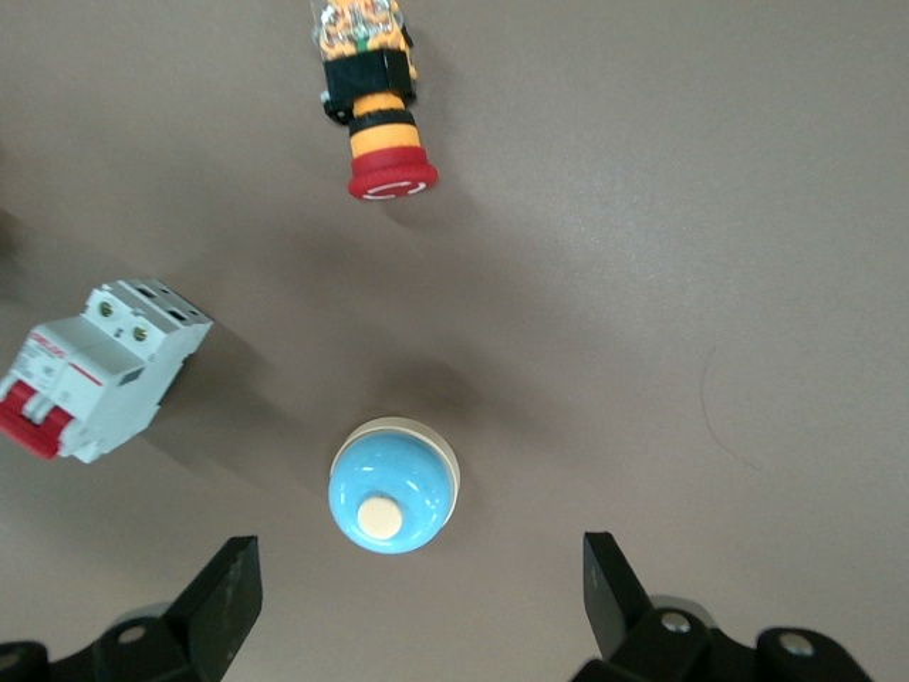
- Give me the in-plane correction for aiming the gripper at the white circuit breaker at 93,374. (in centimeters) A rough figure will do.
- 13 cm left, 4 cm up
- For alignment with the red-capped pushbutton at 374,103, what lateral step should the arm take in centimeters? A rough figure will do.
- 2 cm left
- Along the gripper's forward direction, how far do the fingertips have left to the white circuit breaker at 93,374 in centimeters? A rough figure will do.
- 6 cm
